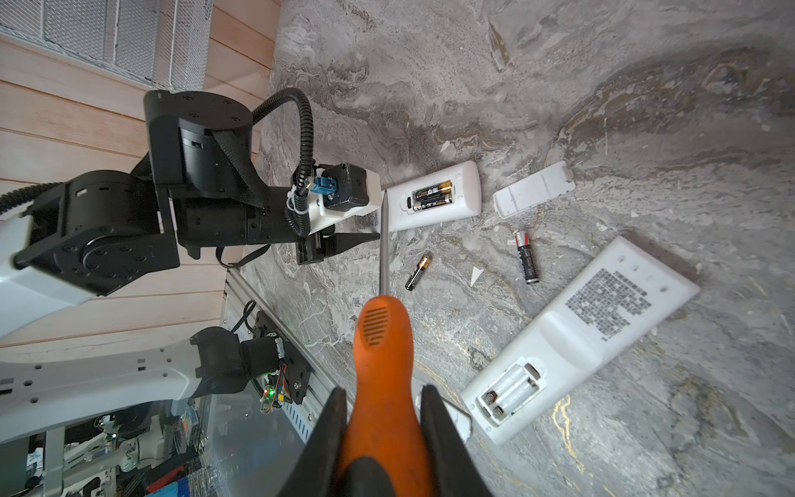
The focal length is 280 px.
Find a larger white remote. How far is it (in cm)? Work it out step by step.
Position in the image: (581, 336)
Edges: (470, 411), (662, 262)
Apparent span = sqrt((662 - 470)**2 + (411 - 262)**2) = 243 px
Actual span ~ 17.4 cm
Distance from the camera = focal length * actual span / apparent span = 280 * 17.4 / 243 = 20.0 cm
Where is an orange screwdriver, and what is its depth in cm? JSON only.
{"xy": [383, 344], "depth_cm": 8.6}
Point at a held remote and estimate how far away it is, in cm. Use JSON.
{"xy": [456, 198], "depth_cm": 26.5}
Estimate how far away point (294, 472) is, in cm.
6.1
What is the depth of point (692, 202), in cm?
17.6
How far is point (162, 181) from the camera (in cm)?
20.8
